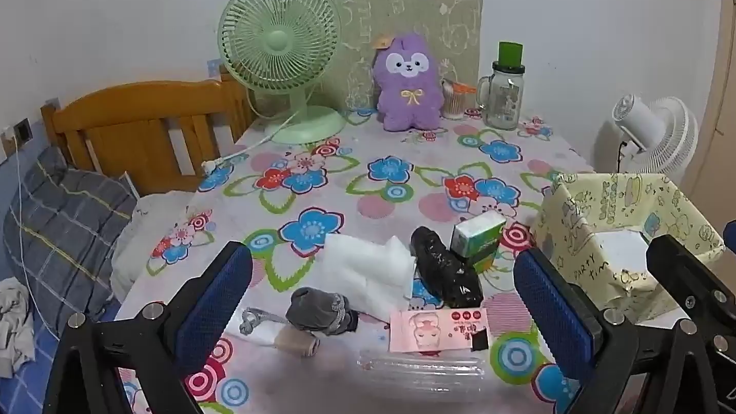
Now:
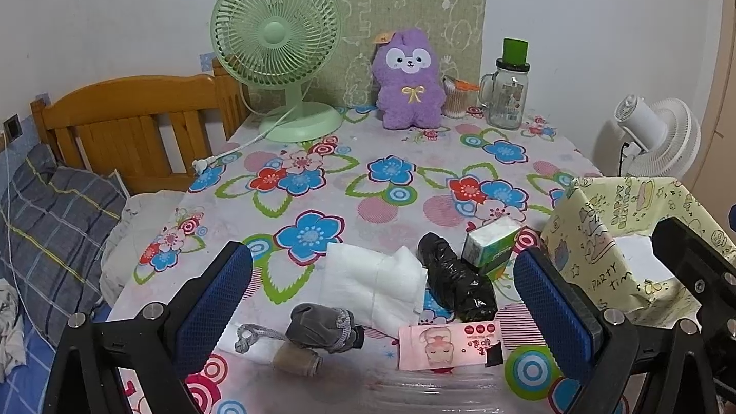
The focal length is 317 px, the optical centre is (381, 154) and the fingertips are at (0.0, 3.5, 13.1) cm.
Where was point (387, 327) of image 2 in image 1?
[380, 312]
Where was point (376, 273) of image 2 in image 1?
[369, 261]
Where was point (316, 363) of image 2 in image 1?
[313, 344]
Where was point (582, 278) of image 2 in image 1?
[566, 270]
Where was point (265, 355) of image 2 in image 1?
[267, 337]
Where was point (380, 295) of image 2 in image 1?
[373, 282]
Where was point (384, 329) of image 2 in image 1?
[376, 314]
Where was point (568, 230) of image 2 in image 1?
[553, 224]
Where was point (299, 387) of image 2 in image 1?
[298, 366]
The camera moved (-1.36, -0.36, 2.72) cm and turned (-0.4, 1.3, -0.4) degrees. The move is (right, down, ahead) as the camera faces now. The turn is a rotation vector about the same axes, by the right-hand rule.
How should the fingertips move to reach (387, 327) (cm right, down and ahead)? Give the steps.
Match in image 1: (380, 312)
Lens distortion: too large to triangulate
Depth by eye ≈ 24.2 cm
Right of the camera ≈ 0.5 cm
Down from the camera ≈ 14.8 cm
From the fingertips = (right, down, depth) - fingertips = (0.5, 14.8, 24.2) - (0.0, 3.5, 13.1) = (0.5, 11.3, 11.1) cm
Between the fingers? no
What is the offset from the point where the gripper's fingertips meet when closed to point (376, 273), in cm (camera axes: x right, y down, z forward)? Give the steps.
Match in image 1: (369, 261)
Lens distortion: small
With the camera's turn undone = (369, 261) rotated by (0.4, -1.3, 0.4) degrees = (361, 259)
Shift in x = 361 - 376 = -15 px
Pixels from centre = 361 - 381 = -20 px
Depth = (focal length · move right - pixels from centre · move ahead) / shift = (317 · (-1.36) - (-20) · 2.72) / (-15) = (-431.12 - (-54.4)) / (-15) = -376.72 / (-15) = 25.1 cm
Right of the camera ≈ -0.4 cm
Down from the camera ≈ 9.9 cm
From the fingertips = (right, down, depth) - fingertips = (-0.4, 9.9, 25.1) - (0.0, 3.5, 13.1) = (-0.4, 6.4, 12.0) cm
Between the fingers? no
